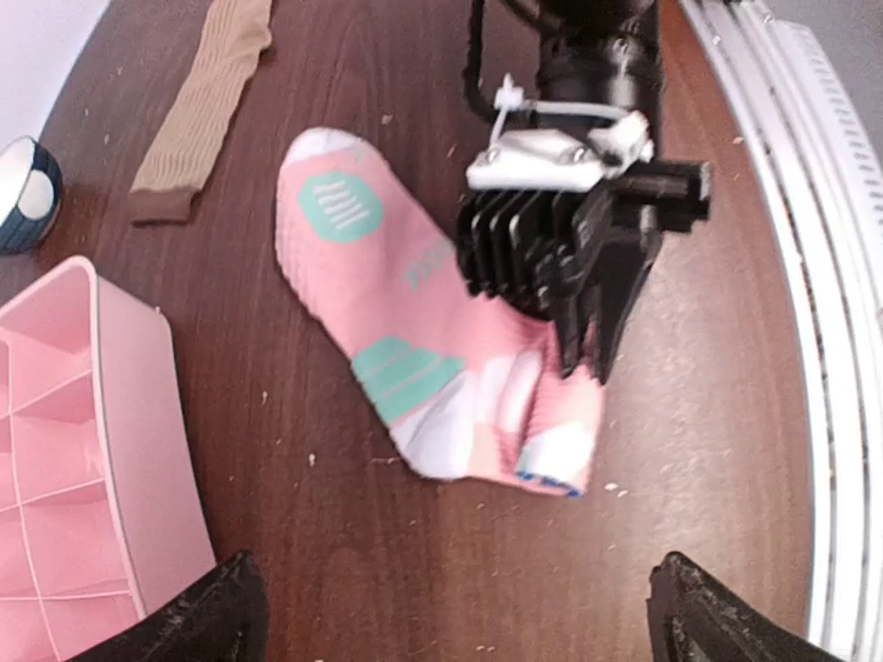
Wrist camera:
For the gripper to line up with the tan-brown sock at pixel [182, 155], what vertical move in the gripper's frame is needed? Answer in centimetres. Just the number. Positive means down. -9.8
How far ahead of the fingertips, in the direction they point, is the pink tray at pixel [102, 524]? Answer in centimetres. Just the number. 10.4
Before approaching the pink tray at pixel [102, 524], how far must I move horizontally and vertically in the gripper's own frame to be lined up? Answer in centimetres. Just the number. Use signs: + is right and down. -24.5, 12.7
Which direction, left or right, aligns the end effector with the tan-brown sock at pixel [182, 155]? left
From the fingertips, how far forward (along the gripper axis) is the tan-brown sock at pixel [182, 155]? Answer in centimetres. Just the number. 27.0
